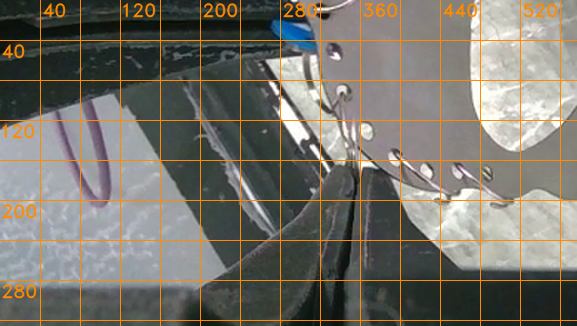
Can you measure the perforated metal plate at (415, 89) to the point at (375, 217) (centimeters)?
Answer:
6.2
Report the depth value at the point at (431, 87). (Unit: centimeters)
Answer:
16.2
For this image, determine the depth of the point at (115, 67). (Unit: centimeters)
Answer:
14.7
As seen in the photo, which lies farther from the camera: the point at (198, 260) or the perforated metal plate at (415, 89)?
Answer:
point at (198, 260)
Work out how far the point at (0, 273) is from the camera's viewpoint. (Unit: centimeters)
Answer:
64.5
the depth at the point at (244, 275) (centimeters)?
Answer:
8.6
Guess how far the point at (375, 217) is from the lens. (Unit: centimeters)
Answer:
10.6
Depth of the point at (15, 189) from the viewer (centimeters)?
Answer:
61.6
